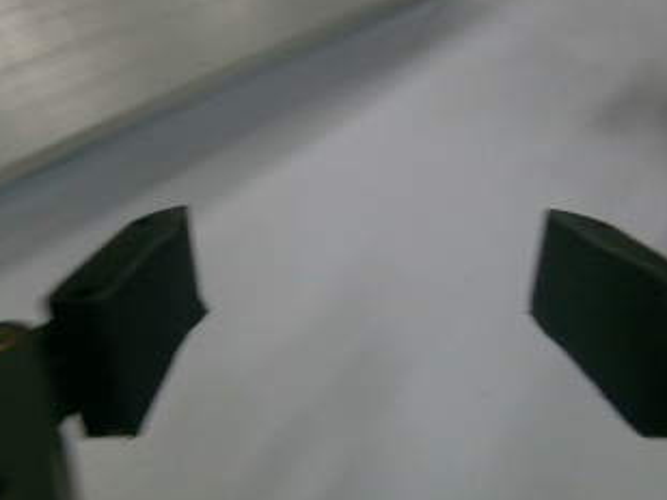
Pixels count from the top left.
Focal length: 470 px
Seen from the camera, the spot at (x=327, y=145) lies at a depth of 25.2 centimeters.
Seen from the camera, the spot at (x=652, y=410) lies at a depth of 7.6 centimeters.
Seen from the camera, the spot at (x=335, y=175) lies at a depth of 24.0 centimeters.
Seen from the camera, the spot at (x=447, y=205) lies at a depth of 23.5 centimeters.
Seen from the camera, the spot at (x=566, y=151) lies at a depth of 26.9 centimeters.
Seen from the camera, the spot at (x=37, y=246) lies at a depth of 19.9 centimeters.
